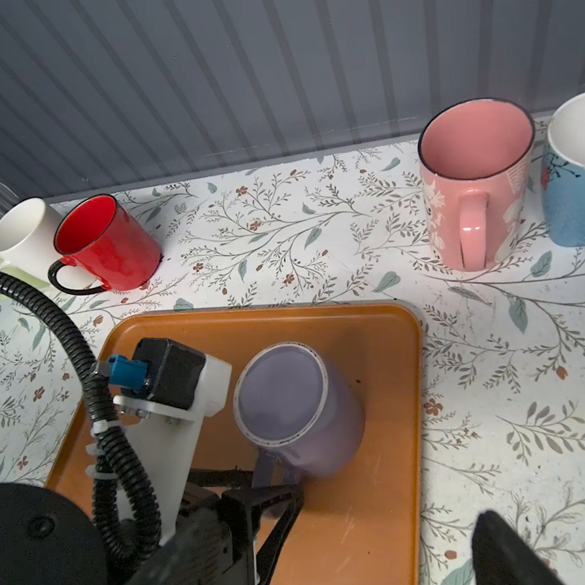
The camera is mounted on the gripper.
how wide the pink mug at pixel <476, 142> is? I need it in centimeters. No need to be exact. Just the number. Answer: 8
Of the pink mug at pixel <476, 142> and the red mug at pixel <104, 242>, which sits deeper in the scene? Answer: red mug
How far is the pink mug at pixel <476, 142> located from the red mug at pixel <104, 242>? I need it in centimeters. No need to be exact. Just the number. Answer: 42
